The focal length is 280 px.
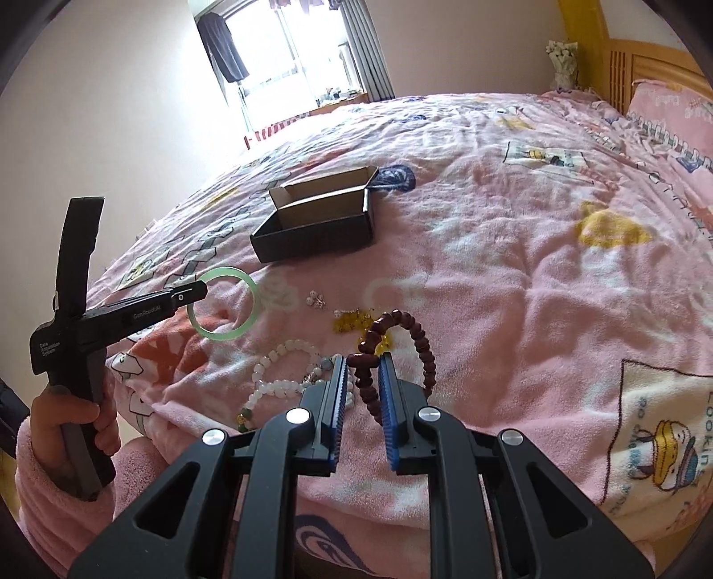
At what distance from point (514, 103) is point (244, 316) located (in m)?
1.266

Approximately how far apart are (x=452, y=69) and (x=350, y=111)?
3.274 feet

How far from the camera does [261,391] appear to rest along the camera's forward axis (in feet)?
0.726

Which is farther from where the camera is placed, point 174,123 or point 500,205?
point 174,123

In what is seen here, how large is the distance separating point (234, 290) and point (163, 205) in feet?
5.629

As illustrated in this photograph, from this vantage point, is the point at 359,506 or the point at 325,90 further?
the point at 325,90

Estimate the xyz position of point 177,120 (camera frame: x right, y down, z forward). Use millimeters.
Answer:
(-1341, -1280, 1375)

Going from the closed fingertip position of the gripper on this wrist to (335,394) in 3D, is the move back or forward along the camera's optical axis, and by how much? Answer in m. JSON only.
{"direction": "back", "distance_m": 0.041}

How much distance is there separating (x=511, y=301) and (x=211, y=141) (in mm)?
2404

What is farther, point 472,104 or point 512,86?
point 512,86

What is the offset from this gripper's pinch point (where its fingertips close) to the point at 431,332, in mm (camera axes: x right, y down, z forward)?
(58, -5, 91)

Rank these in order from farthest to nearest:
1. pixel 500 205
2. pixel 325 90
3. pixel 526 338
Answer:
pixel 325 90, pixel 500 205, pixel 526 338

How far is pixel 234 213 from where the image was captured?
1.769ft

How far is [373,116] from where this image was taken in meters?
0.994

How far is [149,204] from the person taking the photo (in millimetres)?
1327

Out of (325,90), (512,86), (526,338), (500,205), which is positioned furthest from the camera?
(325,90)

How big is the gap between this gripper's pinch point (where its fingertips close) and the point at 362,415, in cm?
7.5

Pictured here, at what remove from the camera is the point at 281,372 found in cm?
23.7

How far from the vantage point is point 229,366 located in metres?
0.252

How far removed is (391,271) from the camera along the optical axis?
11.06 inches

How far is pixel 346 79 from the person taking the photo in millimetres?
2167

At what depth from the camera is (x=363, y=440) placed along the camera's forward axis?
0.170 metres

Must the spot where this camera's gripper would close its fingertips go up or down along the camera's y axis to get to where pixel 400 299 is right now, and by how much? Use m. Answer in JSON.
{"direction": "up", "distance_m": 0.031}

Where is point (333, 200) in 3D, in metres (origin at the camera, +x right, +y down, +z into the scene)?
(-0.038, -0.135, 0.382)

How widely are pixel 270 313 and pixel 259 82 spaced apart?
3419 mm

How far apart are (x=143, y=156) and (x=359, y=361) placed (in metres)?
2.016

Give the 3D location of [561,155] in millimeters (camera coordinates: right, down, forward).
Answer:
(428, -294, 407)
